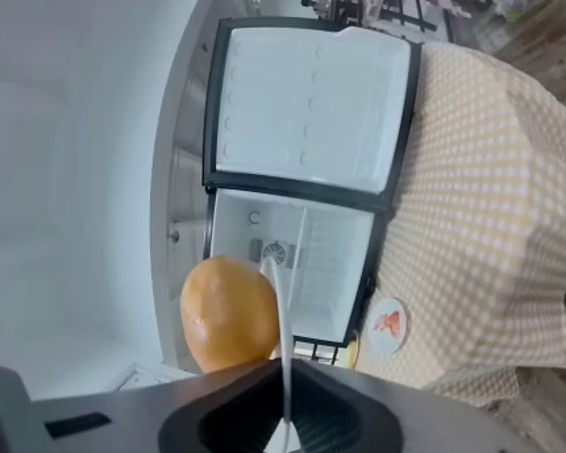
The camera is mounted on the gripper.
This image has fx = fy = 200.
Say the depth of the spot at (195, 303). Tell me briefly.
Its depth is about 111 mm.
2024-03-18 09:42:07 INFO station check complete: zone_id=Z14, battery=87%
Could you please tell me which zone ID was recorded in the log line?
Z14
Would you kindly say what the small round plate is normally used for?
Serving or holding food
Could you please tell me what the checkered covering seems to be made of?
It seems to be made of fabric.
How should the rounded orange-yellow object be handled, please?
Grip it gently to avoid bruising.
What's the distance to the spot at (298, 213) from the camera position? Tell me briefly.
Looks like 717 mm.
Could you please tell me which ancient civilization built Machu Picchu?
Machu Picchu was built by the Inca civilization.
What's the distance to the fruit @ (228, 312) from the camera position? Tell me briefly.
Estimated at 107 mm.
